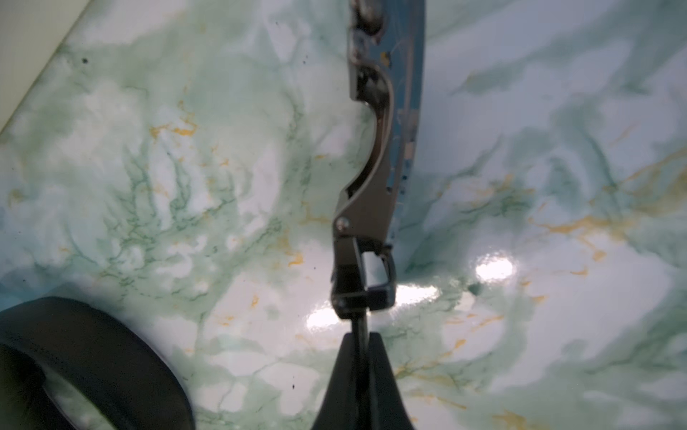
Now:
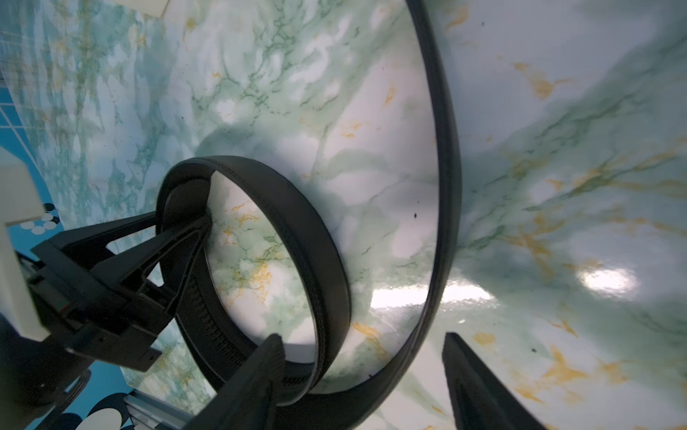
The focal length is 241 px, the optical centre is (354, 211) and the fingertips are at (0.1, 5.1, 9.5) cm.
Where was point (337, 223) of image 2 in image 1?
[228, 388]
